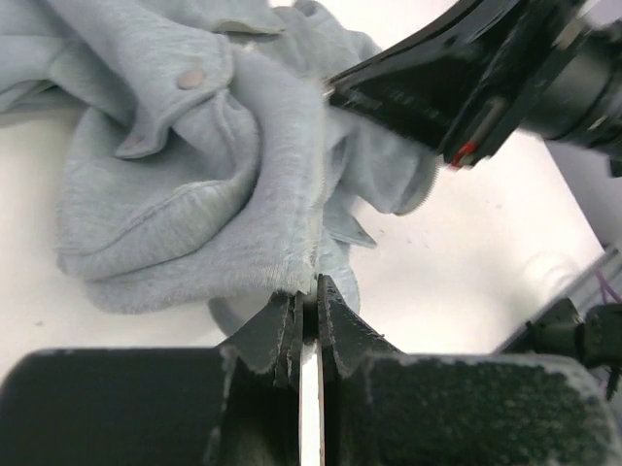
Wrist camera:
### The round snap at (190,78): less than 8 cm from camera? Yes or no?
no

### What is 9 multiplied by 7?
63

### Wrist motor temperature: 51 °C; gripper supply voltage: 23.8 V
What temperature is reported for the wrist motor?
51 °C

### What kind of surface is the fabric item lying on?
It is lying on a plain white surface.

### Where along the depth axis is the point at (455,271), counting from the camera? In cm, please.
52.9

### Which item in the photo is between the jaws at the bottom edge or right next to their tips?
The crumpled grey-green cloth is at the tips of the jaws.

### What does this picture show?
A black robot gripper is at a crumpled grey-green garment on a white surface, with another black robotic arm reaching in from the upper right.

